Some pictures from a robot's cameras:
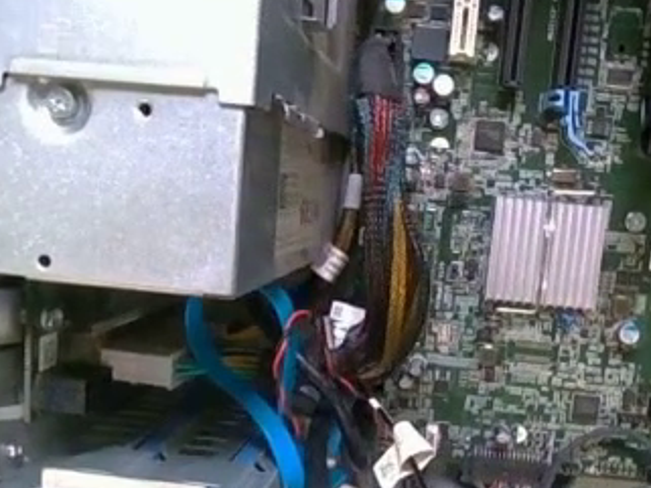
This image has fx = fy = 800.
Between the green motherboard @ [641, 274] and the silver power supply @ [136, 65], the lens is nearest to the silver power supply.
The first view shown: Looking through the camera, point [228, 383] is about 25.8 centimeters away.
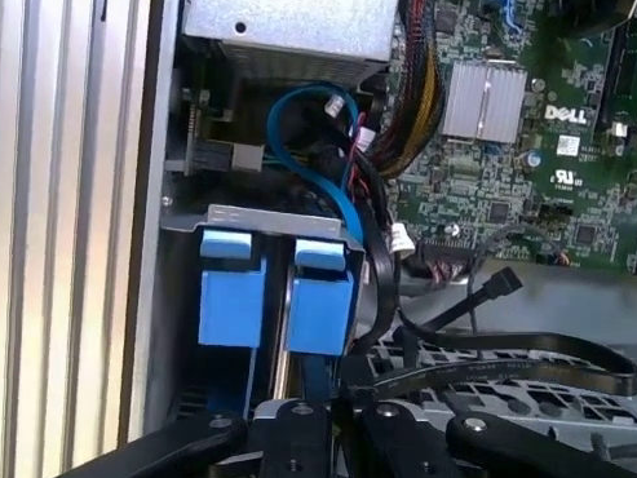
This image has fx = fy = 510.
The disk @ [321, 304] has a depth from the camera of 17.4 centimeters.
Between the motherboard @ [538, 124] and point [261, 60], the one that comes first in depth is point [261, 60].
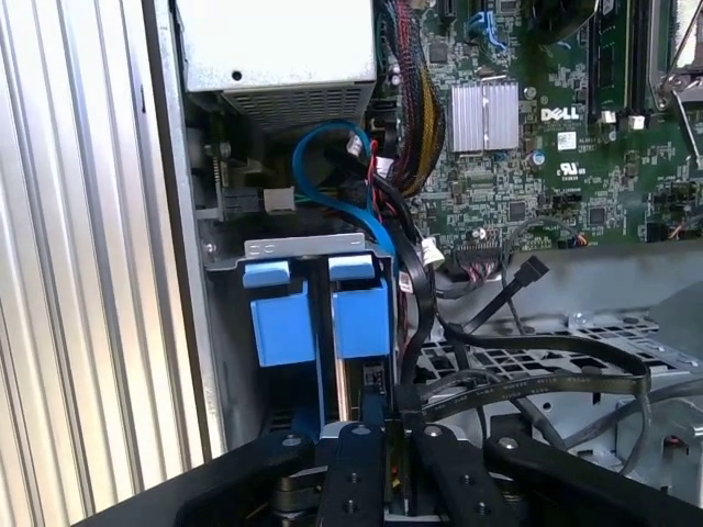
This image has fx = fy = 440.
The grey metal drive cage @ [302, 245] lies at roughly 15.9 centimeters from the camera.
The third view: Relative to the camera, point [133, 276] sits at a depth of 31.1 centimeters.
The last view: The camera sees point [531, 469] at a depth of 9.5 centimeters.
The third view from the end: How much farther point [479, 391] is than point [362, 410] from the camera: 5.6 centimeters.
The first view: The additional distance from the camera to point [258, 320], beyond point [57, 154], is 7.5 centimeters.
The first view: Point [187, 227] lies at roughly 18.6 centimeters from the camera.
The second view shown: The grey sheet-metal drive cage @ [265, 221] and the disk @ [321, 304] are 3.4 centimeters apart.
